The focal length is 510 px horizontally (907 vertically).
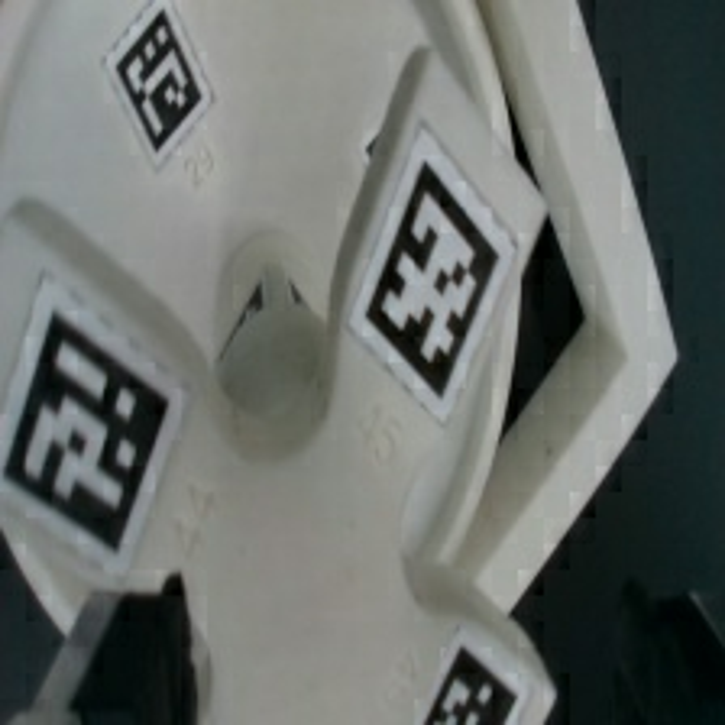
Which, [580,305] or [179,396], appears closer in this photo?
[179,396]

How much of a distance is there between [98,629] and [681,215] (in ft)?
0.852

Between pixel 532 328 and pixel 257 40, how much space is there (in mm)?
138

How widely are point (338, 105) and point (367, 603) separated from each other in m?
0.118

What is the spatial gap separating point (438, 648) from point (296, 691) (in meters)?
0.032

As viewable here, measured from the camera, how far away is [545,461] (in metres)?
0.222

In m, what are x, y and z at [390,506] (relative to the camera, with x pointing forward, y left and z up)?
(0.104, -0.005, -0.017)

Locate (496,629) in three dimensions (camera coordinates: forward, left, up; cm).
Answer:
(11.9, -3.0, -3.6)

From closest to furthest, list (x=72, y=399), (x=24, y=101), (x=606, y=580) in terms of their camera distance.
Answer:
(x=72, y=399), (x=24, y=101), (x=606, y=580)

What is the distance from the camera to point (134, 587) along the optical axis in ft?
0.310

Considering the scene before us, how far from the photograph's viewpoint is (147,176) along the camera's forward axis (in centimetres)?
18.0

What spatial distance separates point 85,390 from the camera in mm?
85

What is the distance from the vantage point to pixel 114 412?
3.44 inches

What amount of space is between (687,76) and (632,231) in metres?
0.063

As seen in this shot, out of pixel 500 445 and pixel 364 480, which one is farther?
pixel 500 445

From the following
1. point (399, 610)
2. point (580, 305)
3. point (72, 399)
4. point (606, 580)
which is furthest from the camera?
point (606, 580)

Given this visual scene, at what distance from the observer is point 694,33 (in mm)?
226

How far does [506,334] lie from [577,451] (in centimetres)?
4.3

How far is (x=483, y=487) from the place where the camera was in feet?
0.744

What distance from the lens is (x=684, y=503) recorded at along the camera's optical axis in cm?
27.9

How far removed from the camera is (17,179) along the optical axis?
169mm

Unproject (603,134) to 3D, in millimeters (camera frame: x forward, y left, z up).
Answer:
(192, -88, 47)

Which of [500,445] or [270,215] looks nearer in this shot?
[270,215]
